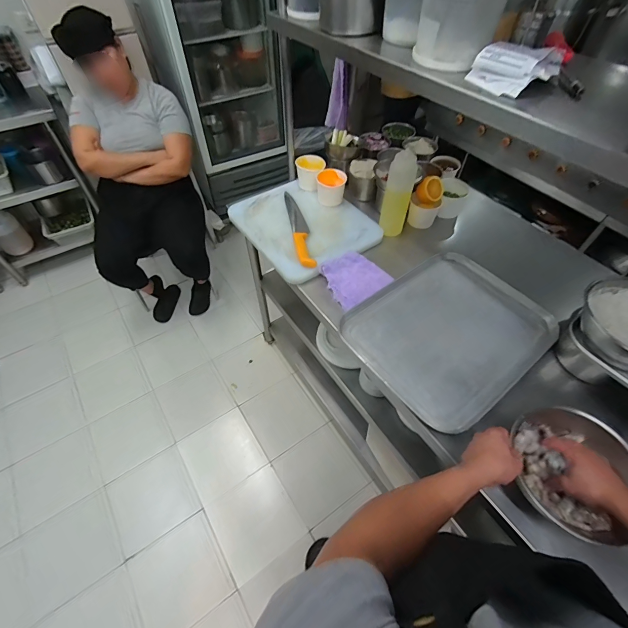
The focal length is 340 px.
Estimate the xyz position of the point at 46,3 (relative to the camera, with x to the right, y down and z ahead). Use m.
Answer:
(-0.957, -1.110, 1.199)

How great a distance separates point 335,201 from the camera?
1043 millimetres

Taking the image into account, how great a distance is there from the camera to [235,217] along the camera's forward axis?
1.019 m

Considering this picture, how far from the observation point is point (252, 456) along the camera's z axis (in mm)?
1428

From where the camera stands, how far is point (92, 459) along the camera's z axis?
4.527 ft

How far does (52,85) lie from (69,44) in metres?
0.638

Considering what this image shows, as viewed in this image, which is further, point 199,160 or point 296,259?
point 199,160

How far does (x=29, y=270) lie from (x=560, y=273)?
2.517 meters

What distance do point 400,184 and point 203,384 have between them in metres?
1.250

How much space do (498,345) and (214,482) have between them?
3.867 feet

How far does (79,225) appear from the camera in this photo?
6.196 ft

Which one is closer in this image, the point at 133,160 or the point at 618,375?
the point at 618,375

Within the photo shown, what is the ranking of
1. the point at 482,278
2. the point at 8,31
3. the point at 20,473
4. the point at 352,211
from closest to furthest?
the point at 482,278, the point at 352,211, the point at 20,473, the point at 8,31

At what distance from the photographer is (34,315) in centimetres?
184.3

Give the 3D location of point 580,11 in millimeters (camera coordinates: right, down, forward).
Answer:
(1248, -1419, 1572)

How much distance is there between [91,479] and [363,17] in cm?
173.1

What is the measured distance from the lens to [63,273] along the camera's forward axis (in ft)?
6.173

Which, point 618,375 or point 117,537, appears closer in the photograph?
point 618,375

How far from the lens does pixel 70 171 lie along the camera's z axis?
69.20 inches

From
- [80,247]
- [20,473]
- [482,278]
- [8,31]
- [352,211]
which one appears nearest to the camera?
[482,278]

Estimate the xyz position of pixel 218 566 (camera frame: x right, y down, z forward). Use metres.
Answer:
(-0.344, 0.912, 1.209)

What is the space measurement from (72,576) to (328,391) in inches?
44.13

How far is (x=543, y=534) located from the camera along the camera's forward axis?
54.6cm
